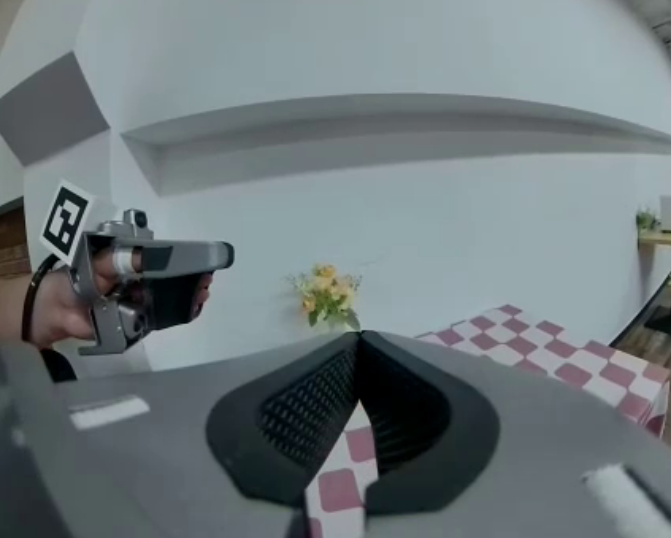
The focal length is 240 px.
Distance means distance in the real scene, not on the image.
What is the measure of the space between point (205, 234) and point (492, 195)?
37.75 inches

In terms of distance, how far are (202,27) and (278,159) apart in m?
0.42

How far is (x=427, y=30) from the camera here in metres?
0.43

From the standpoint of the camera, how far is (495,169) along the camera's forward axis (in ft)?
2.30

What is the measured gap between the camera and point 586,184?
0.76m

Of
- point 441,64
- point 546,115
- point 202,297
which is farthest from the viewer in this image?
point 546,115

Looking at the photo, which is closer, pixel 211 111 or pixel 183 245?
pixel 183 245

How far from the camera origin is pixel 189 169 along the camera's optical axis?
24.34 inches

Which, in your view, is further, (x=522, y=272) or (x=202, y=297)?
(x=522, y=272)

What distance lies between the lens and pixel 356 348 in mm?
111

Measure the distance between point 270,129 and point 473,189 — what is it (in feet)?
2.28

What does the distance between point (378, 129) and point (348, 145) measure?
111 mm

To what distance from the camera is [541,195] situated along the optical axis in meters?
0.74

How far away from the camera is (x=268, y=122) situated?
58.3 cm

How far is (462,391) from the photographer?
0.215 feet

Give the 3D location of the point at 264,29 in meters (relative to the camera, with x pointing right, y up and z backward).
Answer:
(-0.199, 0.568, -0.401)

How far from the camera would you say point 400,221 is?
2.319 feet

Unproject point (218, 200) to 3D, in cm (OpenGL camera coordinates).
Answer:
(-34.3, 18.5, -64.7)

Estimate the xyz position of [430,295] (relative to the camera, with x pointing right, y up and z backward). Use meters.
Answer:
(0.313, -0.098, -0.770)

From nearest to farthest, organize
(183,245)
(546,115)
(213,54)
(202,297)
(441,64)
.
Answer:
(183,245) < (202,297) < (213,54) < (441,64) < (546,115)

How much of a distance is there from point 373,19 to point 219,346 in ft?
3.46

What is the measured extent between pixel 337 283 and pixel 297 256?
0.582 feet

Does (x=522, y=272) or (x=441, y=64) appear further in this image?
(x=522, y=272)
